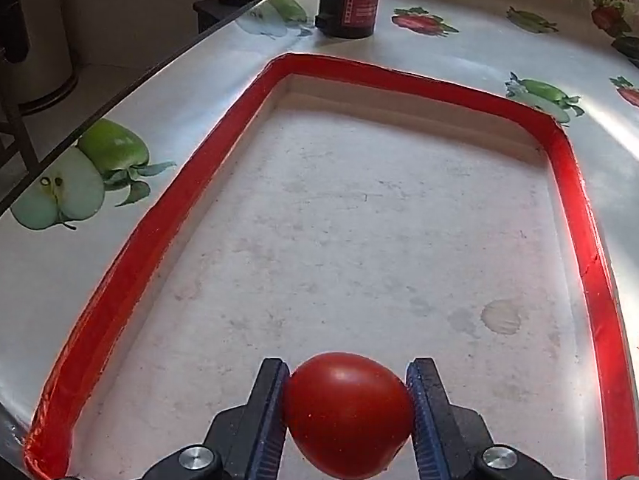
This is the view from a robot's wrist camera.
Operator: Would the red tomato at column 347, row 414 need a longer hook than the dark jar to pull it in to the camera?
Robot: No.
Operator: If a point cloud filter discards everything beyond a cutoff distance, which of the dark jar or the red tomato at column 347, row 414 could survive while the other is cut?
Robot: The red tomato.
